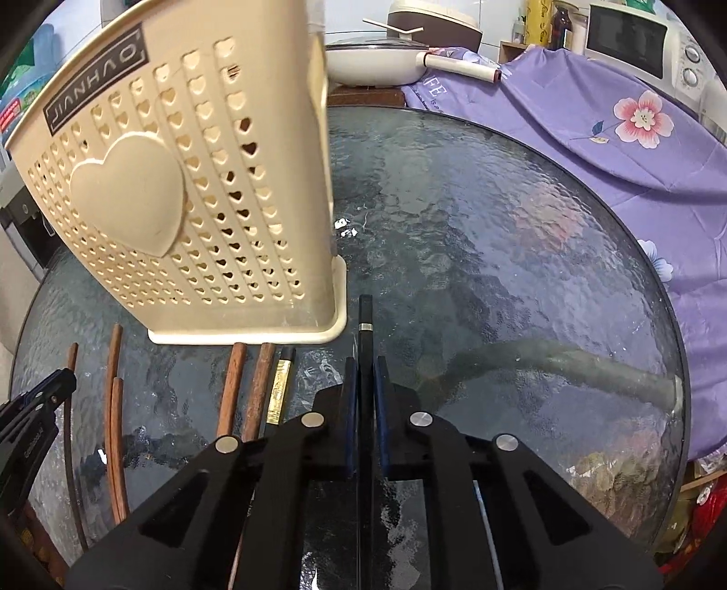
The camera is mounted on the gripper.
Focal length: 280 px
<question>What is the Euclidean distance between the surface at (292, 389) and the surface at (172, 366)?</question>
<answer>Roughly 8 cm in a straight line.</answer>
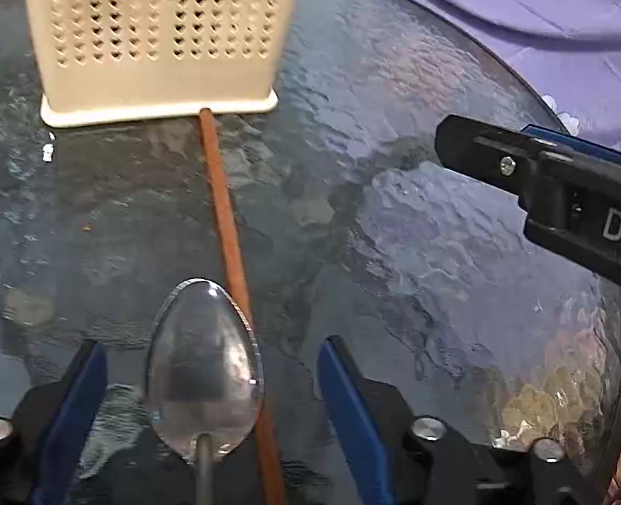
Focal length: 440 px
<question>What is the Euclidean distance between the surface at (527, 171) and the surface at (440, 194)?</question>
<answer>Roughly 13 cm in a straight line.</answer>
